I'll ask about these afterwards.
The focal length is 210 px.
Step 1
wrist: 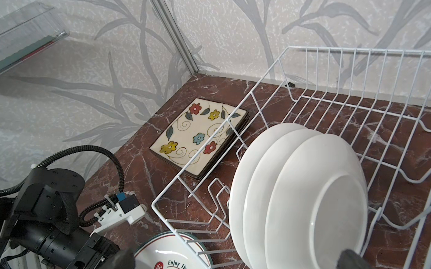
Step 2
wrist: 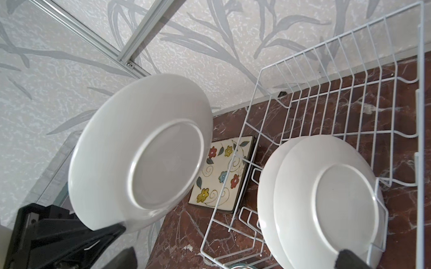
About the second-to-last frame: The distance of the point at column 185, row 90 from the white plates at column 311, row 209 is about 0.68 meters.
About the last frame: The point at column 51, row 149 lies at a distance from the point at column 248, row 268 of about 0.68 meters.
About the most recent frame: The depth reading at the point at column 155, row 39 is 0.70 meters.
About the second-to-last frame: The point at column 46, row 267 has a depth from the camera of 0.53 meters.
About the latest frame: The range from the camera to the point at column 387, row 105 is 0.37 meters.
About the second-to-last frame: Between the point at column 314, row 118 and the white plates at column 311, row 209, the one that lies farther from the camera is the point at column 314, row 118.
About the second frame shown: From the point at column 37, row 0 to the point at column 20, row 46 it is 0.15 meters.
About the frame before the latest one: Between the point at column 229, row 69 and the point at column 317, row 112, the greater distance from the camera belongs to the point at column 229, row 69.
